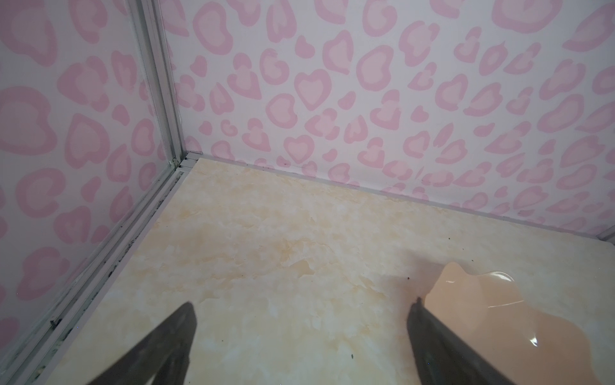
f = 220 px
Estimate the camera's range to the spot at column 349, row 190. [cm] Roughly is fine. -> Roughly 53 centimetres from the viewpoint.
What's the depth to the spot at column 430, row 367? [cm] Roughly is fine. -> It's 8 centimetres away.
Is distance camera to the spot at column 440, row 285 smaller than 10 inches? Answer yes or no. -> no
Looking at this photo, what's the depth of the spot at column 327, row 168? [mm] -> Roughly 547 millimetres from the viewpoint.
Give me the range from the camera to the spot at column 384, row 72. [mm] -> Around 406 millimetres.
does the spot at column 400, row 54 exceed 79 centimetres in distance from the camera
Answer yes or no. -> no
